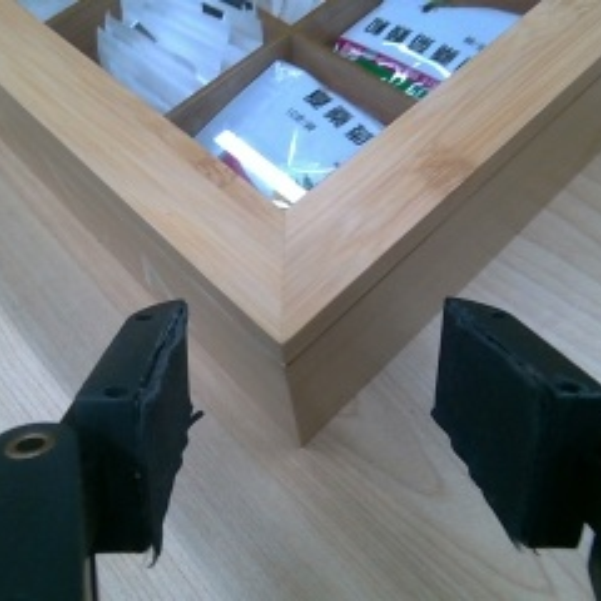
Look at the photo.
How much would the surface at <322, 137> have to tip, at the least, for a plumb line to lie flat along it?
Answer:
89 deg
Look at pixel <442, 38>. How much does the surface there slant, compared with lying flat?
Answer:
4 deg
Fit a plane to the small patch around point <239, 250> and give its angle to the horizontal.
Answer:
3 deg
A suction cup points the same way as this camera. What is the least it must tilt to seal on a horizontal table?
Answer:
28 deg
